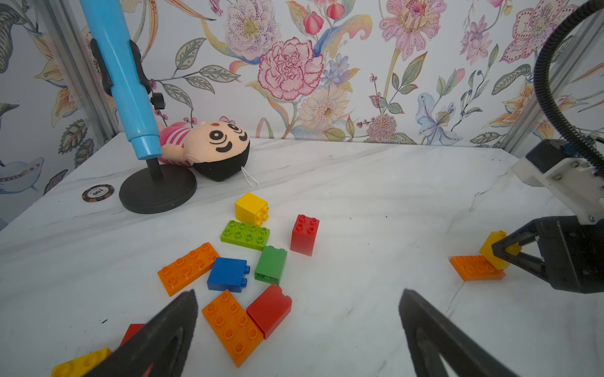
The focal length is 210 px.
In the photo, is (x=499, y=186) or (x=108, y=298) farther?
(x=499, y=186)

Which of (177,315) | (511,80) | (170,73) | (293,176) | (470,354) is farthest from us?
(511,80)

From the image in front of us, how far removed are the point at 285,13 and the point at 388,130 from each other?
1.328 feet

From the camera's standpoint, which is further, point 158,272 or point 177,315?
point 158,272

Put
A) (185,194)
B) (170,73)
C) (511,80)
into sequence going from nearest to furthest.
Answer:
(185,194), (170,73), (511,80)

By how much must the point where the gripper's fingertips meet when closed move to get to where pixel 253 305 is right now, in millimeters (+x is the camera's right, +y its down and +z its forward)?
(-49, 71, 129)

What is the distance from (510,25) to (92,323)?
3.098 ft

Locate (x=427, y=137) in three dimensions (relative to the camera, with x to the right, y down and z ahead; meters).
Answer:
(0.411, -0.139, 0.677)

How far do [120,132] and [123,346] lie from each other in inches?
24.72

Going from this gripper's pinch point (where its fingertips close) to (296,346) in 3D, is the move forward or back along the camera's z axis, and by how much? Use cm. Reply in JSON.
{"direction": "forward", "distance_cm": 11.9}

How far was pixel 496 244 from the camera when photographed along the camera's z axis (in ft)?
0.909

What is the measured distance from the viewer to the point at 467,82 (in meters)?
0.595

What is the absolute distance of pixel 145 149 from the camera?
0.756 ft

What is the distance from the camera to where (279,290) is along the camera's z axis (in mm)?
243

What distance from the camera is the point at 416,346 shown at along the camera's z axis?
0.085 m

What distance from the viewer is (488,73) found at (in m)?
0.591

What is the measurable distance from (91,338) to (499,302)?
463 mm

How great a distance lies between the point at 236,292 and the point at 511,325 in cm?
32.9

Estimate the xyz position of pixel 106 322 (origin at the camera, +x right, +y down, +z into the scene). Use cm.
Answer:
(-19.3, 13.0, 21.1)

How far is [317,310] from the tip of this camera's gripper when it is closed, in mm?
171

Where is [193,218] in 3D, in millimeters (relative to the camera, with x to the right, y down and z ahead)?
(-162, 51, 325)

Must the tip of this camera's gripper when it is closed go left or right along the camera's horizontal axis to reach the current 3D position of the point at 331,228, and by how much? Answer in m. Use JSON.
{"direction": "right", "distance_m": 0.051}

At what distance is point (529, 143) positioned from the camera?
2.214 ft

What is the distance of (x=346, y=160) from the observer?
518 mm

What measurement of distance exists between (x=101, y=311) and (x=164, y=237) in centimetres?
9.4

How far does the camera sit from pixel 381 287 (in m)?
0.272

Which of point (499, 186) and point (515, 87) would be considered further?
point (515, 87)
